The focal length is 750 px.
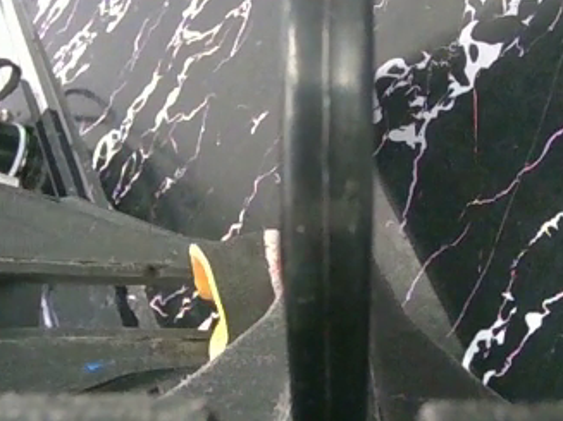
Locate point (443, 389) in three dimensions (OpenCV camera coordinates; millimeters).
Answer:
(18, 20, 83)

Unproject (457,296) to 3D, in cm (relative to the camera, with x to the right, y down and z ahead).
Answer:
(7.4, 3.6, 30.8)

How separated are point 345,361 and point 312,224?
0.046 feet

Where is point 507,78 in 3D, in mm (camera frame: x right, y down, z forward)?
(99, -58, 316)

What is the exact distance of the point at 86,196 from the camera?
0.538m

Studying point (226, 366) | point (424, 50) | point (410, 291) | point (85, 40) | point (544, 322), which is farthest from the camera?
point (85, 40)

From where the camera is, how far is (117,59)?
592mm

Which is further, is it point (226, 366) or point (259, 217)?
point (259, 217)

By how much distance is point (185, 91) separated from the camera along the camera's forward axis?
0.506m

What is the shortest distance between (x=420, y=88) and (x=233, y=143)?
13.9cm

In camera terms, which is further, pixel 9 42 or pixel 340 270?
pixel 9 42

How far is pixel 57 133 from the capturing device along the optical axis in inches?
23.94

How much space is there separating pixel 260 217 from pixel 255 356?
321 mm

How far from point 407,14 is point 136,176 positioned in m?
0.235

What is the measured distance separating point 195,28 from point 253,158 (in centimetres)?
13.6

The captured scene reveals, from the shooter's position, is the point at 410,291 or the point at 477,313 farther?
the point at 410,291

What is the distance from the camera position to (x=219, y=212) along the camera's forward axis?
0.444 metres

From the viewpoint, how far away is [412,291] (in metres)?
0.326

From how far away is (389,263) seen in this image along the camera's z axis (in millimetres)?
339

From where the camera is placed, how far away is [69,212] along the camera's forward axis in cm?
16.2

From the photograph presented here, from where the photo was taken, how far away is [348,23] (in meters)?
0.062

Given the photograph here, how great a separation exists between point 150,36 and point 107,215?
0.416m

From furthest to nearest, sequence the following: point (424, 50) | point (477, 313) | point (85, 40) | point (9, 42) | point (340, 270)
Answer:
point (9, 42) → point (85, 40) → point (424, 50) → point (477, 313) → point (340, 270)
